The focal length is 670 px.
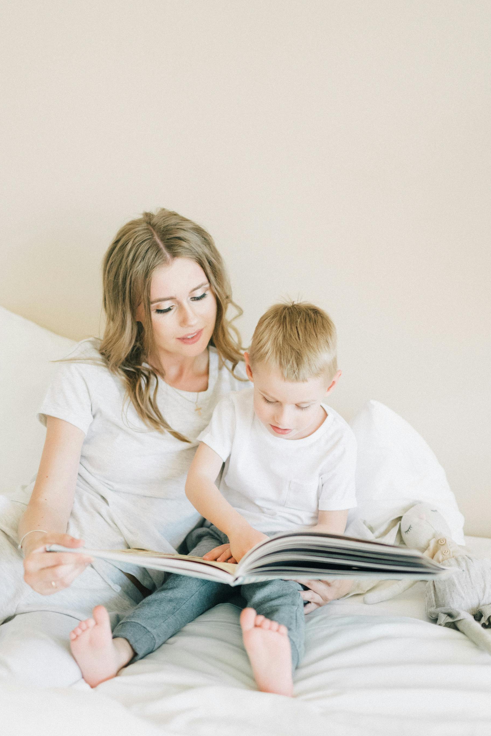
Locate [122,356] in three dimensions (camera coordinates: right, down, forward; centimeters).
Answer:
(-24, -2, 133)

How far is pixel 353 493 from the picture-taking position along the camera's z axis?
1.26 meters

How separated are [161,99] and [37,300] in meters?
0.61

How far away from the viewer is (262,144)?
1594 mm

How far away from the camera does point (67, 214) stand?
1758 millimetres

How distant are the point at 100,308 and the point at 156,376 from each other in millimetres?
493

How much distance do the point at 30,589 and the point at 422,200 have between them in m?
1.13

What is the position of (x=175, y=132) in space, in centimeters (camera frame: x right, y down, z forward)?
(-17, -57, 165)

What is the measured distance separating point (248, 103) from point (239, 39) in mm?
144

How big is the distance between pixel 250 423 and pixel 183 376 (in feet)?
0.71

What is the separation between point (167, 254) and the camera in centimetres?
128

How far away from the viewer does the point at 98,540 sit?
1.22 m

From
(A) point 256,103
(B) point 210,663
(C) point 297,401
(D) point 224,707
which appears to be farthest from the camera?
(A) point 256,103

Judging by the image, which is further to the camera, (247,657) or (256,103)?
(256,103)

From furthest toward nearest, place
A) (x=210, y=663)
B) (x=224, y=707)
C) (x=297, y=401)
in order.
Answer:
1. (x=297, y=401)
2. (x=210, y=663)
3. (x=224, y=707)

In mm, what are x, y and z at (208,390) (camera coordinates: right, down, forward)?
(-77, 48, 1397)

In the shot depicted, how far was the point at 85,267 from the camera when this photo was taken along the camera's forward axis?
5.86ft

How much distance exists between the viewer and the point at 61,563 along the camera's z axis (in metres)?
0.93

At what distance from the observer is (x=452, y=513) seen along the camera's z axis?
1.39 meters

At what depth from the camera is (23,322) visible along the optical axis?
1735 millimetres

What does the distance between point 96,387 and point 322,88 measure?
2.77 feet

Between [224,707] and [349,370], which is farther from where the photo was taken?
[349,370]

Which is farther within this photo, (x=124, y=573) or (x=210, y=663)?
(x=124, y=573)
